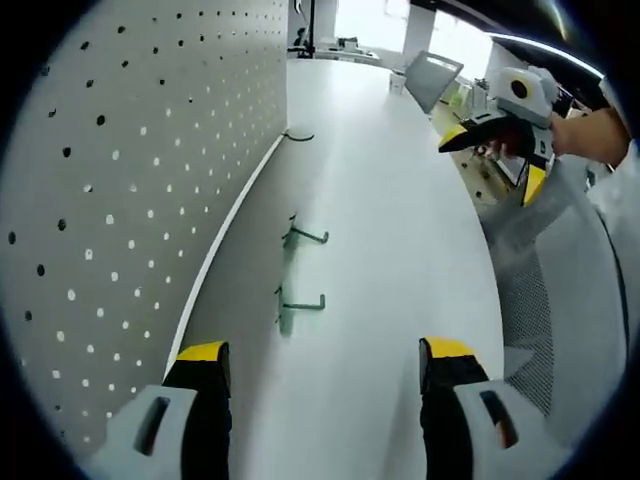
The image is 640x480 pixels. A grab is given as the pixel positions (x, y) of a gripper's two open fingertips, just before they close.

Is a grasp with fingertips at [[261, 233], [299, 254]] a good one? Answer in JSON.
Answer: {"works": false, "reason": "misses"}

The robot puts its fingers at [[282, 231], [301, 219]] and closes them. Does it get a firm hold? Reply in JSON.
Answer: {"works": true}

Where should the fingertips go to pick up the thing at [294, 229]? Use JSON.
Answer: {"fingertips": [[276, 219], [322, 243]]}

